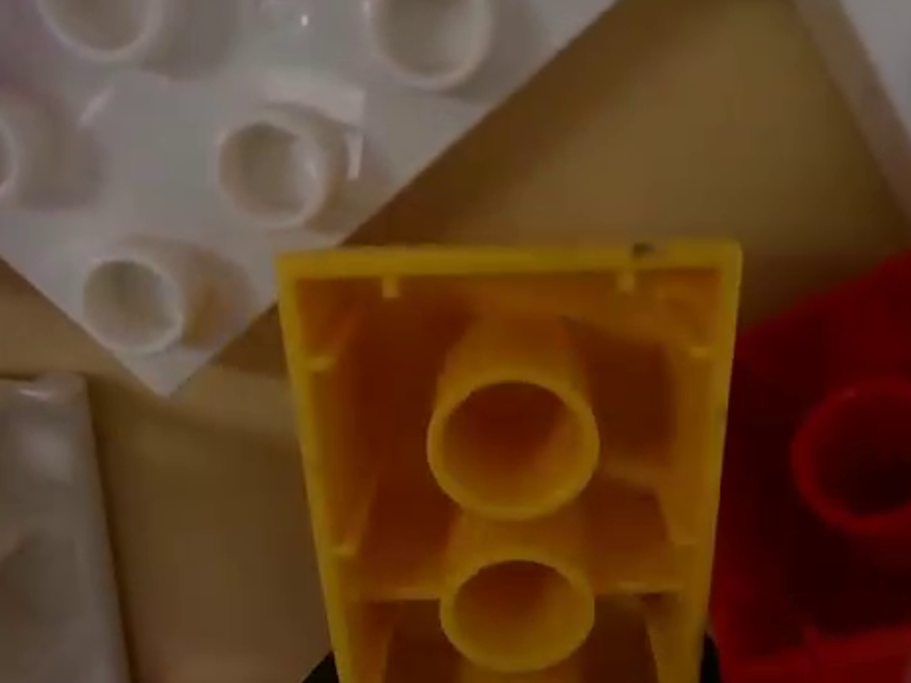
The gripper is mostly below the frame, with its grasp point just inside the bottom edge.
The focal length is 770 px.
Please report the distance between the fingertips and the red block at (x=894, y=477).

roughly 4.9 centimeters

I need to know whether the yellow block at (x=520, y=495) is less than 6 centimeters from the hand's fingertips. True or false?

True

